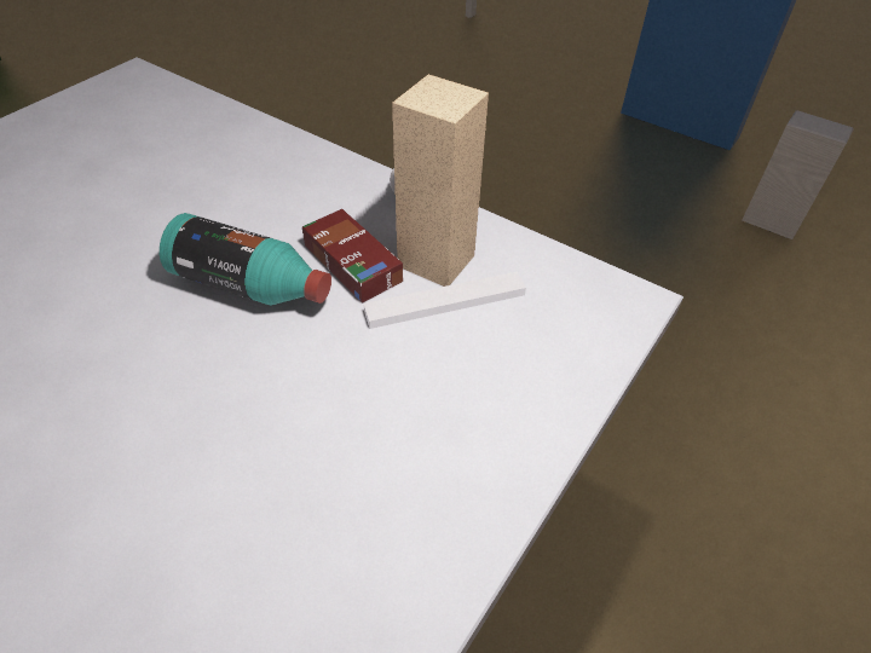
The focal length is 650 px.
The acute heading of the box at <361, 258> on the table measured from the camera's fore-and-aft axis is 40 degrees.
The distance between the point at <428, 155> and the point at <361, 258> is 13.9 centimeters.
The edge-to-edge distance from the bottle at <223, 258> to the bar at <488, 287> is 3.5 centimeters.
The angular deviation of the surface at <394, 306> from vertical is 90 degrees.
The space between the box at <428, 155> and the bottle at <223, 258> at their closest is 8.0 centimeters.
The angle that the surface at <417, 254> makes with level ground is 90 degrees.
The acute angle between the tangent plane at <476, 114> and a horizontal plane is 89 degrees.
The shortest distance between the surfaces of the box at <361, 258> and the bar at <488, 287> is 1.0 centimeters.
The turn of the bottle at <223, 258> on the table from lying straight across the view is 22 degrees.
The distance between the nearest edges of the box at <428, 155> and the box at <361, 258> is 0.9 centimeters.
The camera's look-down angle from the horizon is 48 degrees.
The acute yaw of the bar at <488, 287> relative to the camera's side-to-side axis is 17 degrees.
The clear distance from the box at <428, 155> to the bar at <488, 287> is 0.7 centimeters.
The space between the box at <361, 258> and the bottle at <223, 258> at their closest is 2.0 centimeters.
